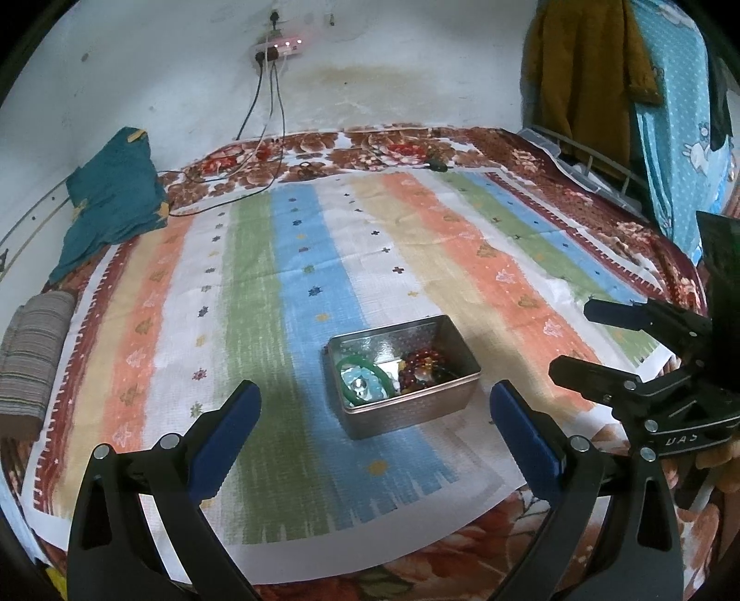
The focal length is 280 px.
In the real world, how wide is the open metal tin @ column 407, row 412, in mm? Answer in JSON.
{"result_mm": 114}
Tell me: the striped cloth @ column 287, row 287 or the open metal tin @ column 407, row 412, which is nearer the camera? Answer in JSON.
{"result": "open metal tin"}
